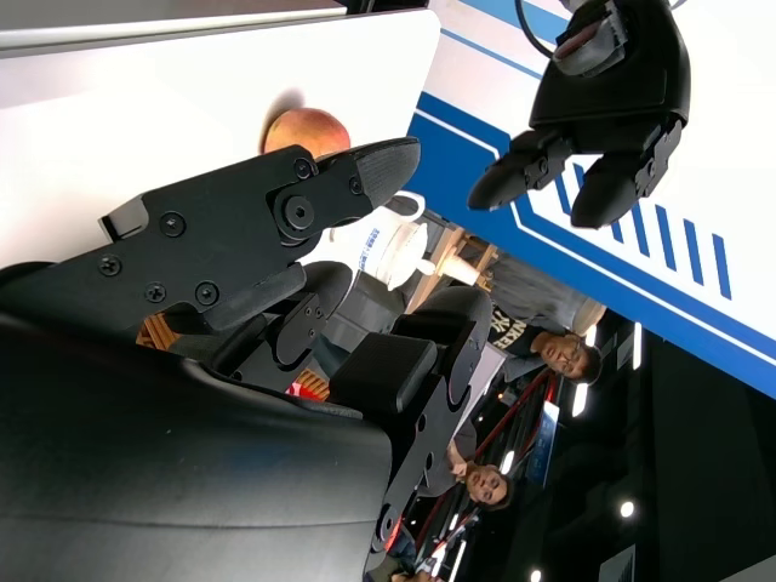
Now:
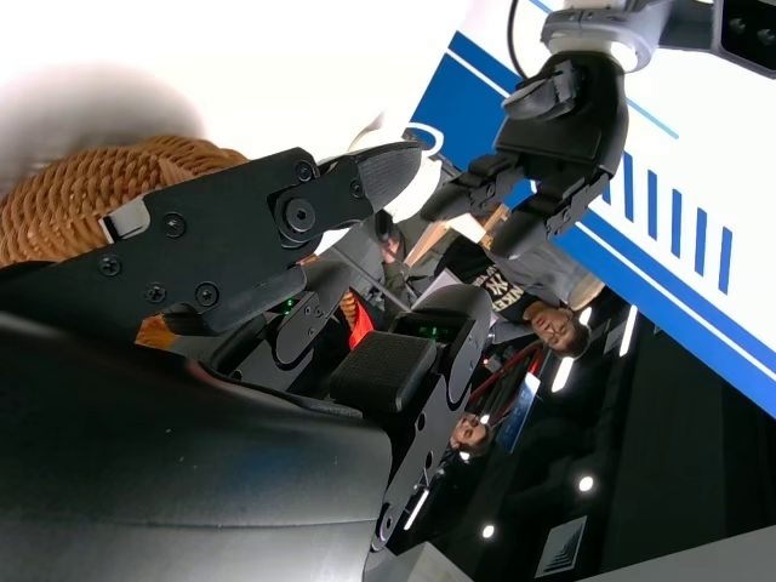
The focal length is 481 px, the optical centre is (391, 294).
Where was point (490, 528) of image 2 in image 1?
[536, 573]
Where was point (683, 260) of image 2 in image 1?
[680, 272]
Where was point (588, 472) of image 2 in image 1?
[627, 496]
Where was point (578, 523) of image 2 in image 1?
[628, 553]
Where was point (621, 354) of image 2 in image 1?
[634, 368]
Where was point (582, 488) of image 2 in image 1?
[624, 513]
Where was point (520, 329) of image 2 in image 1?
[530, 362]
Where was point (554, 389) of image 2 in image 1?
[575, 414]
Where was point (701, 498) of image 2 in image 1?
[750, 507]
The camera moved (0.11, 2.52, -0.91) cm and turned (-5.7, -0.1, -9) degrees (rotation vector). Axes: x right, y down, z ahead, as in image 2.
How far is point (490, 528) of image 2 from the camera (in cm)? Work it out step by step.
Same point in image 1: (536, 573)
Lens distortion: small
Corrected for the turn = (536, 573) rotated by (5.7, 0.1, 9) degrees = (490, 530)
Shift in y = 530 - 528 = 2 px, too small to triangulate
Estimated depth ≈ 404.8 cm
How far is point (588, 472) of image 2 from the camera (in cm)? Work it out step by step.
Same point in image 1: (627, 496)
Lens distortion: small
Corrected for the turn = (627, 496) rotated by (5.7, 0.1, 9) degrees = (589, 475)
Shift in y = 475 - 472 = 3 px, too small to triangulate
Estimated depth ≈ 366.3 cm
